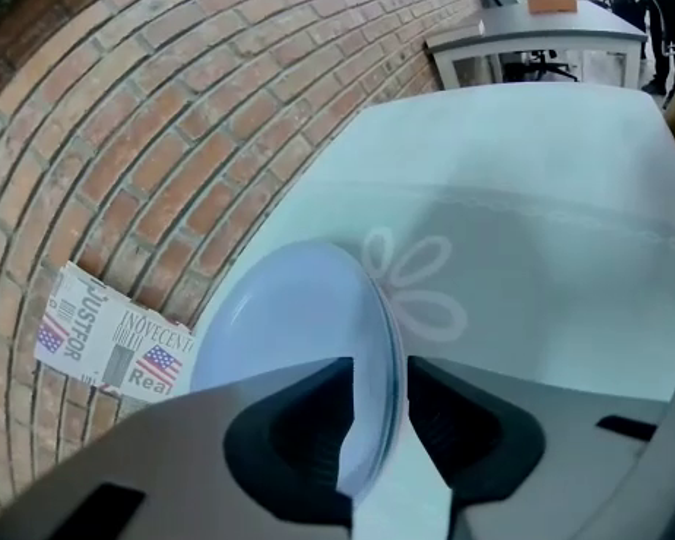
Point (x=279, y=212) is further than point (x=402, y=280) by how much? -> 9.7 inches.
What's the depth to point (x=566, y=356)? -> 3.8 inches.
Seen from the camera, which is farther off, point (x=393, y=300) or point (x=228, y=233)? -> Point (x=228, y=233).
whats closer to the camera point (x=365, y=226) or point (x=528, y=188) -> Point (x=528, y=188).
